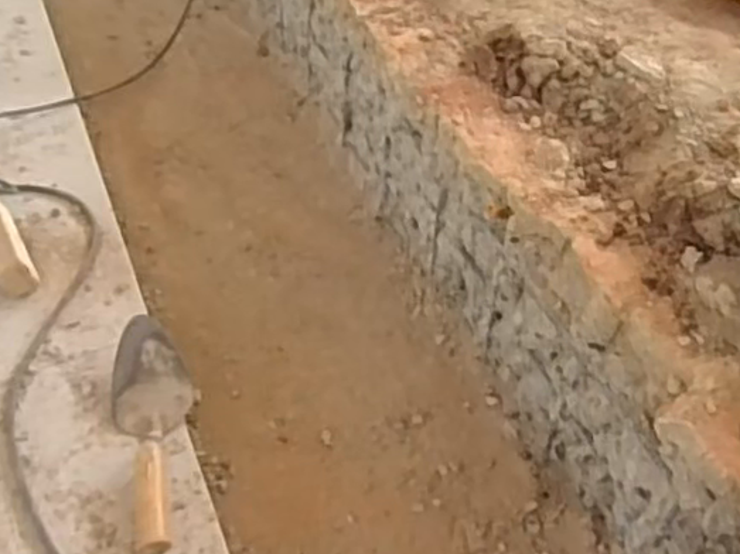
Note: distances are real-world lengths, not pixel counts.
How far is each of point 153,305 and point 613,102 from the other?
26.87 inches

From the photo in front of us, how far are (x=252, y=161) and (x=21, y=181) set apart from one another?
35.6 cm

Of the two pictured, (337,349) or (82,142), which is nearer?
(337,349)

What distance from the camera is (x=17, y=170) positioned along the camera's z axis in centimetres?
141.8

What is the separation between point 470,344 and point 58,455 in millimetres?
509

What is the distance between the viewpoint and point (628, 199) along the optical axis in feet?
3.092

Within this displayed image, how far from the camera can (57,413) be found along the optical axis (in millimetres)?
1072

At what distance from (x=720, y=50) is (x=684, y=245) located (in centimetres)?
40.0

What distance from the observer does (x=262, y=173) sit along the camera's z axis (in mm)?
1426

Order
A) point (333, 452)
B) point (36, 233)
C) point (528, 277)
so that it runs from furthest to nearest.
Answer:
1. point (36, 233)
2. point (333, 452)
3. point (528, 277)

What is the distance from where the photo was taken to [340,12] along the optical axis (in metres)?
1.297

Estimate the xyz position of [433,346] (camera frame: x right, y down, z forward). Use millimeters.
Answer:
(87, 95, 1145)

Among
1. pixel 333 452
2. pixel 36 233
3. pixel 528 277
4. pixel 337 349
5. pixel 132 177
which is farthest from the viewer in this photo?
pixel 132 177

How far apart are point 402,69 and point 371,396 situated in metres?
0.437

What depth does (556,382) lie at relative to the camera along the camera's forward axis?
91.5 cm

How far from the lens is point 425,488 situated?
0.999m

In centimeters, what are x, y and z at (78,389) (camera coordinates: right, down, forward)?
(-35.7, 13.7, 109.9)

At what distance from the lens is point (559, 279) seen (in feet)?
2.995

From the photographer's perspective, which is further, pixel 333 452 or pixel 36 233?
pixel 36 233

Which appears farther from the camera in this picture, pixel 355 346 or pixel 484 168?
pixel 355 346

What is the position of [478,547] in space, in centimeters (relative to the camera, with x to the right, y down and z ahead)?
(12.2, 29.9, 94.1)

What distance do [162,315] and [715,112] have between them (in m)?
0.780

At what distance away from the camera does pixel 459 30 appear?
119.7 centimetres
